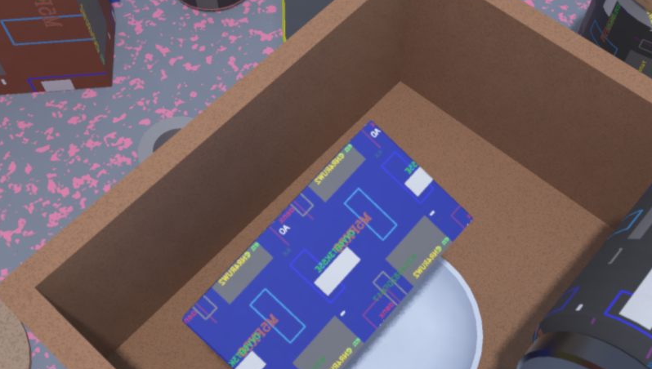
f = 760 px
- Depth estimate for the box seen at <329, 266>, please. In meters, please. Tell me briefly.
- 0.349 metres.
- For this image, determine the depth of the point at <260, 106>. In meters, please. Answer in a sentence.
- It's 0.404 metres away.
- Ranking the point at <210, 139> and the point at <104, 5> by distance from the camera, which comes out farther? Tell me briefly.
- The point at <104, 5>, I'd say.
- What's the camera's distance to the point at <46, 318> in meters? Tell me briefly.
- About 0.335 metres.
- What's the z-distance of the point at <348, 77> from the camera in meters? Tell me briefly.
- 0.469 metres or so.
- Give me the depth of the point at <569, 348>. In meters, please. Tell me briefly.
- Looks like 0.297 metres.
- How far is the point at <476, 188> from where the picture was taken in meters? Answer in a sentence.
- The depth is 0.500 metres.
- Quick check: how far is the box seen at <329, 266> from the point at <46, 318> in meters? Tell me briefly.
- Straight line: 0.127 metres.
